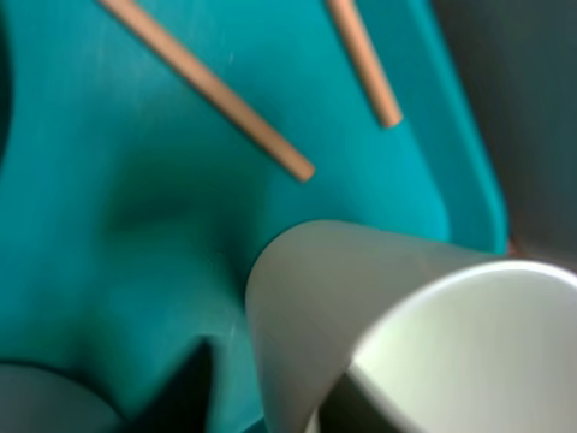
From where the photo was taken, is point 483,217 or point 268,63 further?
point 483,217

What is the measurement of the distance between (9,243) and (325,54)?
0.123 meters

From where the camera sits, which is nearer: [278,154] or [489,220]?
[278,154]

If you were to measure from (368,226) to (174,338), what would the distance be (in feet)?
0.279

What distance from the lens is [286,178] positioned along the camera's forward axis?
142mm

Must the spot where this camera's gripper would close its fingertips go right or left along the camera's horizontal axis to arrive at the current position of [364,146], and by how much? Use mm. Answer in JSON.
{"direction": "right", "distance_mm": 35}

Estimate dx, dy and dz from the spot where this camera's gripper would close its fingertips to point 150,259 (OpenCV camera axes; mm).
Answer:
(-41, -19, 39)

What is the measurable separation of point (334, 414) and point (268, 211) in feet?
0.292

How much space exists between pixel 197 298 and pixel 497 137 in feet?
0.427

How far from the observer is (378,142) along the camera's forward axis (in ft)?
0.491

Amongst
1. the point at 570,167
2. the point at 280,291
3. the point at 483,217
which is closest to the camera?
the point at 280,291

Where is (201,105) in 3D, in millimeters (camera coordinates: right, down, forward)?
(-29, -37, 128)

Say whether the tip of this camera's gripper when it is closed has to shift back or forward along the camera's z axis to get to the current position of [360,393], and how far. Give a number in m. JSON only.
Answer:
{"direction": "back", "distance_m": 0.029}

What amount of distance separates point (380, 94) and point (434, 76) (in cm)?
1.9

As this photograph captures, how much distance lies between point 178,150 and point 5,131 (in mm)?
52

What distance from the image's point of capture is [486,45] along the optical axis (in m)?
0.138

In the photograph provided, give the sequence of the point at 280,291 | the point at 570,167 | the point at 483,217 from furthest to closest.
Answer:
1. the point at 483,217
2. the point at 570,167
3. the point at 280,291

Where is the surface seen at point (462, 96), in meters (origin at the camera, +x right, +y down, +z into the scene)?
(0.062, -0.043, 0.144)

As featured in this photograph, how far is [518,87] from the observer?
13.7cm

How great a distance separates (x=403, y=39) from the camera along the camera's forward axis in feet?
0.451

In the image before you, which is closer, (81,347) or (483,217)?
(81,347)

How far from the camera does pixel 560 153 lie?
0.138 m

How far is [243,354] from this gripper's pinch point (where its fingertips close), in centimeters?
6.2

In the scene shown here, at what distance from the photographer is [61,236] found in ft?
0.407

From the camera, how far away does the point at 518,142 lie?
0.149 m

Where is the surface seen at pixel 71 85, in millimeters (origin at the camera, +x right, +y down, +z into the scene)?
(-67, -40, 116)

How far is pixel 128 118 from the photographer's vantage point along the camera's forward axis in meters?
0.123
